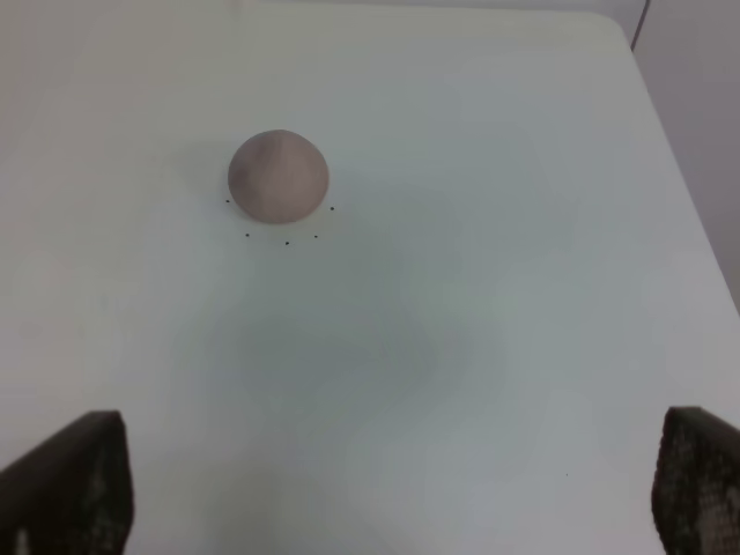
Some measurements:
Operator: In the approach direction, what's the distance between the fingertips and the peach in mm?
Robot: 354mm
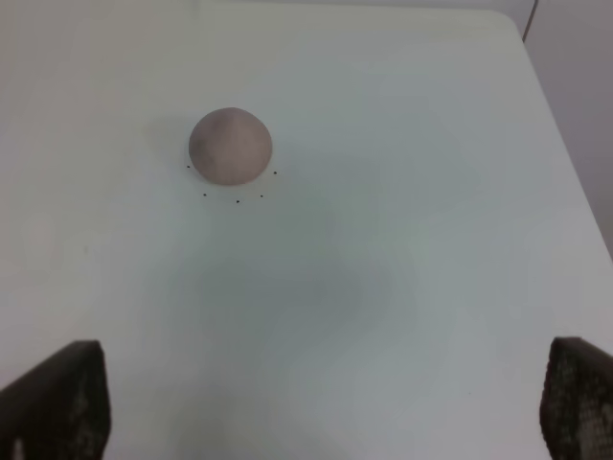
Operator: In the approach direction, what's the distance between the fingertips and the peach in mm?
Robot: 354mm
